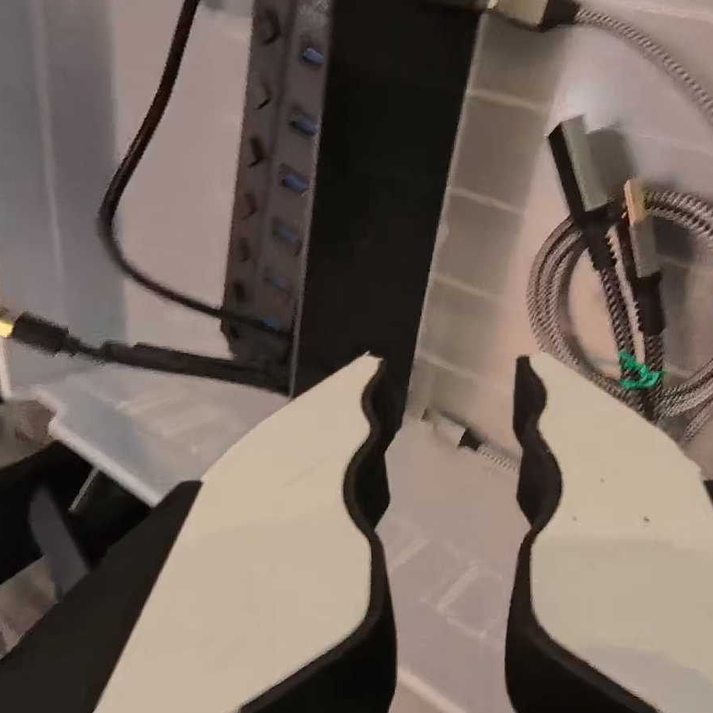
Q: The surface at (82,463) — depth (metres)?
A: 1.062 m
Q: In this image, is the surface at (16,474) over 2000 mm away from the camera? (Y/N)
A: N
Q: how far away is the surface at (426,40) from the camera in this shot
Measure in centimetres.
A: 21.4 cm
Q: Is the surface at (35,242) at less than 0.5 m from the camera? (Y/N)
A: Y
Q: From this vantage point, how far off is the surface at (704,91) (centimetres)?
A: 19.1 cm
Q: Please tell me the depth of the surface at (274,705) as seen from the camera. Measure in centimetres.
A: 6.3 cm
